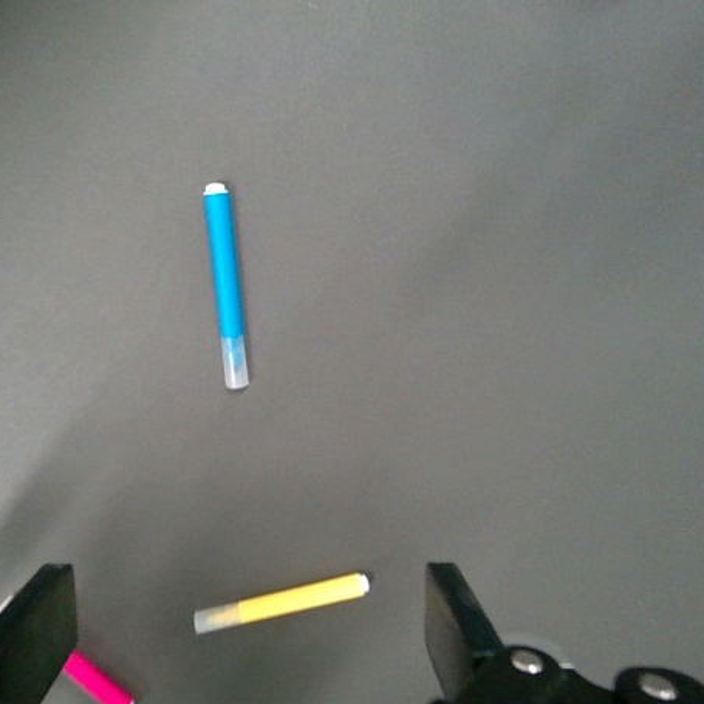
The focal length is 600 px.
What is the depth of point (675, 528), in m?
0.438
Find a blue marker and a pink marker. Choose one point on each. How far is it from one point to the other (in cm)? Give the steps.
Blue marker: at (217, 197), depth ≈ 37.5 cm
Pink marker: at (104, 689), depth ≈ 46.3 cm
Gap across the image ≈ 36.9 cm
Depth gap = 46.3 − 37.5 = 8.8 cm
Distance = √(gap across the image² + depth gap²) = √(36.9² + 8.8²) = 37.9 cm
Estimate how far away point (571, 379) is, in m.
0.413
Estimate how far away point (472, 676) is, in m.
0.103
